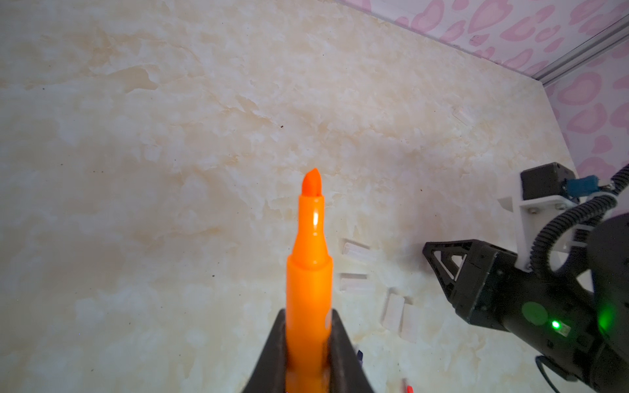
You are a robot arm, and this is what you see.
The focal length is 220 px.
[INFO] the surface at <125, 268> depth: 18 centimetres.
[INFO] the surface at <242, 80> depth: 27 centimetres.
[INFO] the surface at <226, 167> depth: 24 centimetres.
[INFO] the orange pen at <307, 272> depth: 6 centimetres.
[INFO] the surface at <173, 177> depth: 22 centimetres.
